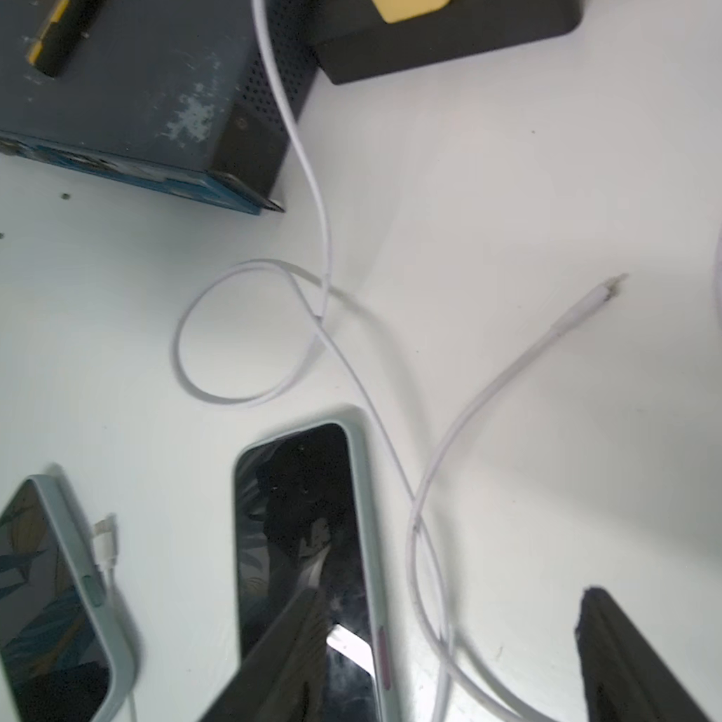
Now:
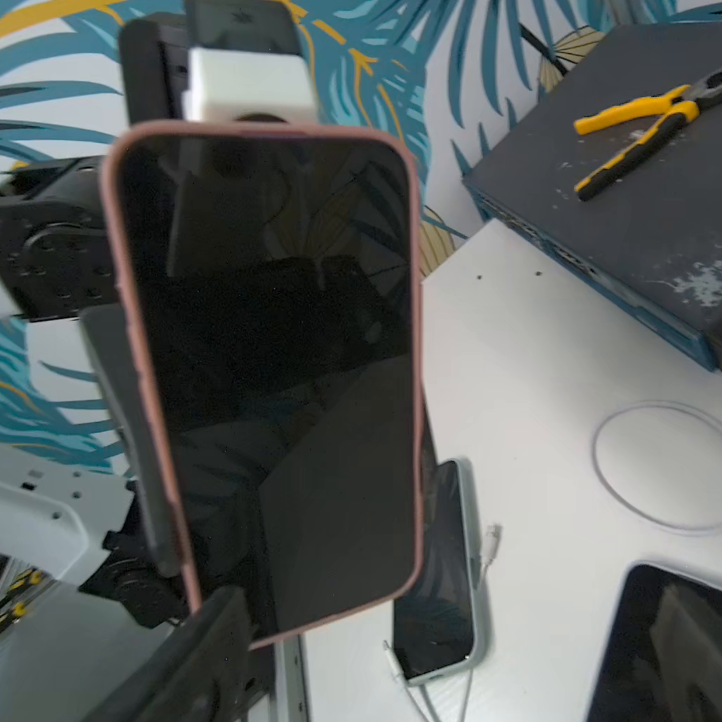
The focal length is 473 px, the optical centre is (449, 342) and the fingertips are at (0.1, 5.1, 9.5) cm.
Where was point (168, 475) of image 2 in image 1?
out of view
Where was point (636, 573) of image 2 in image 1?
[243, 462]
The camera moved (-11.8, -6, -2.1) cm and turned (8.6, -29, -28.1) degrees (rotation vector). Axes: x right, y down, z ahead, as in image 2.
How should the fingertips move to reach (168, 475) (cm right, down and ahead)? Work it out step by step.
Same point in image 1: out of view, so can't triangulate
Depth: about 12.4 cm
Right of the camera: about -7.4 cm
Down from the camera: about 3.3 cm
From the fingertips = (right, down, depth) - fingertips = (-7.4, 3.3, 12.4) - (0.1, 5.1, 9.5) = (-7.5, -1.8, 2.9) cm
Between the fingers? no
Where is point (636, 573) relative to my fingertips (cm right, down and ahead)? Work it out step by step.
Same point in image 1: (243, 462)
Lens distortion: small
Without the rotation = (243, 462) rotated by (-8.6, 29, 28.1) degrees = (437, 473)
Parallax in x = 437 - 636 = -199 px
Pixels from centre = 437 - 449 = -12 px
Depth = (focal length * move right - pixels from centre * move ahead) / parallax = (473 * (-11.8) - (-12) * (-2.1)) / (-199) = (-5581.4 - 25.2) / (-199) = -5606.6 / (-199) = 28.2 cm
Right of the camera: about 11.2 cm
Down from the camera: about 12.9 cm
From the fingertips = (right, down, depth) - fingertips = (11.2, 12.9, 28.2) - (0.1, 5.1, 9.5) = (11.1, 7.8, 18.7) cm
Between the fingers? no
